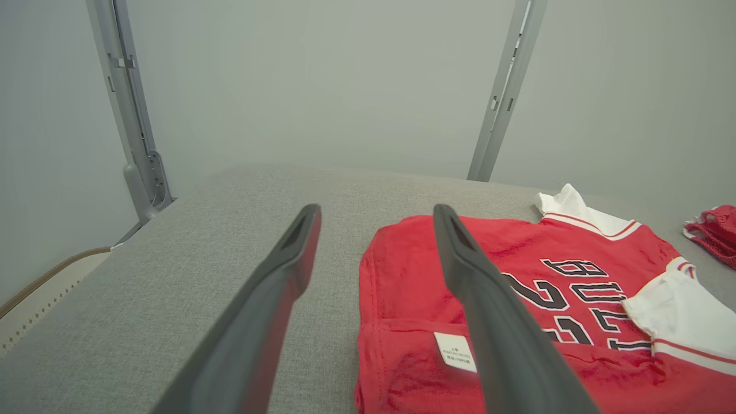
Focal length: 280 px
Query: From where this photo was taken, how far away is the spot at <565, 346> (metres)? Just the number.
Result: 0.239
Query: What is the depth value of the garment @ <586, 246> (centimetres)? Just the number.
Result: 35.1
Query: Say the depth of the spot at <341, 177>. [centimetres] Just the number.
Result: 49.6
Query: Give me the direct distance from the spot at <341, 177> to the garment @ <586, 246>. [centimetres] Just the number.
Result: 37.0
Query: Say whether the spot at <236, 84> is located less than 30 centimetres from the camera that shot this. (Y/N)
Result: N.
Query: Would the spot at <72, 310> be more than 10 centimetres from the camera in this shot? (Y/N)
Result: Y.
